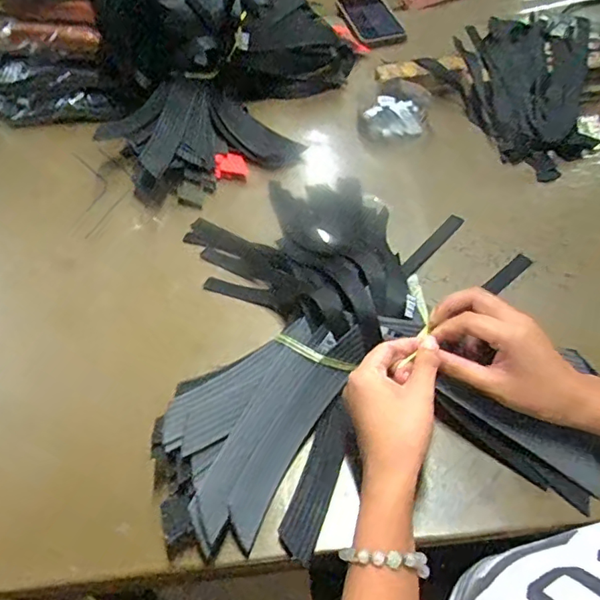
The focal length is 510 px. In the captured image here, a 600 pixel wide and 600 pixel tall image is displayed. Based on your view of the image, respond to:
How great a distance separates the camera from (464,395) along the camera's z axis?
0.436m

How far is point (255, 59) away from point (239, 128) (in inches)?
4.50

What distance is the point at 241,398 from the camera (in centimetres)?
45.0

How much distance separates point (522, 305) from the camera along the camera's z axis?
1.780 feet

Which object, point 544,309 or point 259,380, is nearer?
point 259,380

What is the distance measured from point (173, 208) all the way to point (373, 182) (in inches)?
10.08

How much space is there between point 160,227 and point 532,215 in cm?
45.0

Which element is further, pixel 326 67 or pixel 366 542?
pixel 326 67

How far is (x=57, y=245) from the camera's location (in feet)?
2.145

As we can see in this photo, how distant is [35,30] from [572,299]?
29.88 inches

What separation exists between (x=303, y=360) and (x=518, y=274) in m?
0.271

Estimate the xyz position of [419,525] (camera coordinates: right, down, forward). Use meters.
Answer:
(0.097, 0.183, 0.415)

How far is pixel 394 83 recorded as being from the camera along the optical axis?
0.732m

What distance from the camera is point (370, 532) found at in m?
0.353

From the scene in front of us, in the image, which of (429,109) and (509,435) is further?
(429,109)

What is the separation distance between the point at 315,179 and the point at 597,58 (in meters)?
0.457

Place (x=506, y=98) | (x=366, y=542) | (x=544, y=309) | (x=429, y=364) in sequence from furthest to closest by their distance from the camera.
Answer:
1. (x=506, y=98)
2. (x=544, y=309)
3. (x=429, y=364)
4. (x=366, y=542)

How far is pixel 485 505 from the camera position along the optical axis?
16.48 inches

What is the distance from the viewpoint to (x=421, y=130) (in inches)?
27.60

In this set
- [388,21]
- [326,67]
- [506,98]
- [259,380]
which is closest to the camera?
[259,380]

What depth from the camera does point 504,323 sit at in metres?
0.406

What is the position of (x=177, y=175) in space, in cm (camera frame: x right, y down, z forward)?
(-15.7, -15.9, 65.5)

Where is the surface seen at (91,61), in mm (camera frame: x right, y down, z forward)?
(-287, -330, 706)
